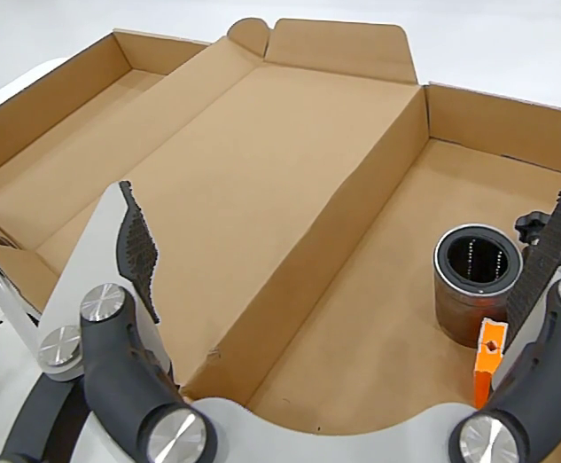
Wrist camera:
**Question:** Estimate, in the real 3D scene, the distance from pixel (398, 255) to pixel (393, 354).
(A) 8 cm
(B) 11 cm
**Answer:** A

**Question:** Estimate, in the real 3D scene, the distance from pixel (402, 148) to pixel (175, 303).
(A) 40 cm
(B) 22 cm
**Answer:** B

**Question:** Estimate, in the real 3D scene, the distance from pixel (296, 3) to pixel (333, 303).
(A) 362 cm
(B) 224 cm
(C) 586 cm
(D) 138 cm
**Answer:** B

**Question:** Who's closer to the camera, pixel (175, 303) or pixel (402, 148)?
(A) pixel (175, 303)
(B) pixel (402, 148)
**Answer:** A

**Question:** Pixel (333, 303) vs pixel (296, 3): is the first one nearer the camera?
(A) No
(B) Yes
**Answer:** B

